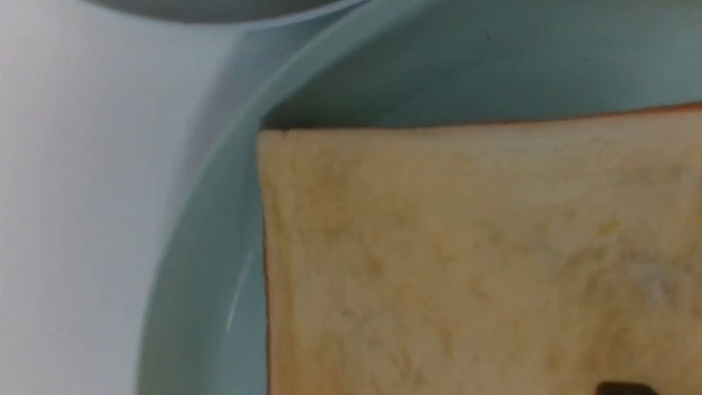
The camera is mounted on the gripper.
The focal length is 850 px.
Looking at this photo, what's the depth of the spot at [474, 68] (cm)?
The spot at [474, 68] sits about 18.1 centimetres away.

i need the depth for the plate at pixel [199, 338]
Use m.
About 0.201 metres from the camera.

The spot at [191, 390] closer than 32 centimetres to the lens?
Yes

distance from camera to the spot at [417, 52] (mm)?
Looks like 182 millimetres.

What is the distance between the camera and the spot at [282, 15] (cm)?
The camera is 18.6 centimetres from the spot at [282, 15].

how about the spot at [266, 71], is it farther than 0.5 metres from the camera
No

